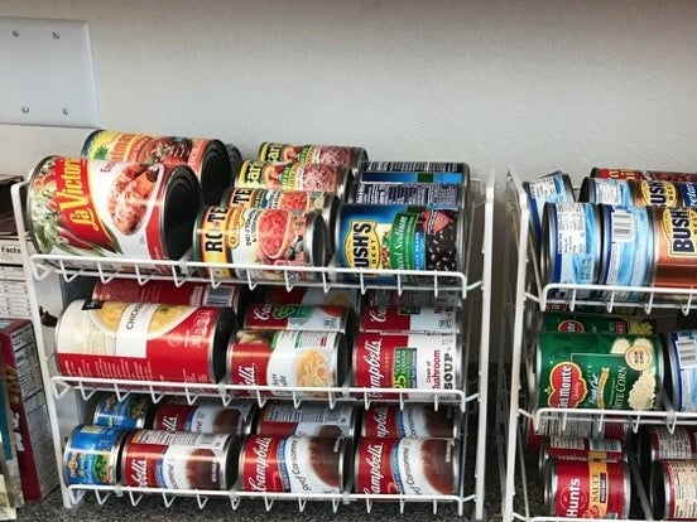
Can the hand, opened 4.5 cm, get around the green vegetable can at pixel [597, 372]? (Y/N)

N.

Measure the straight-line distance from the green vegetable can at pixel [597, 372] to the campbell's soup can at pixel [143, 341]. [centimeters] Use a full sentence.

A straight line from the green vegetable can at pixel [597, 372] to the campbell's soup can at pixel [143, 341] would be 39 cm long.

Next: overall length of the green vegetable can at pixel [597, 372]. [centimeters] Use a full sentence.

The true length of the green vegetable can at pixel [597, 372], not its pixel size, is 11 cm.

Need to know how long the campbell's soup can at pixel [143, 341] is before moving on. [centimeters] Use a full sentence.

The longest visible dimension of the campbell's soup can at pixel [143, 341] is 15 cm.

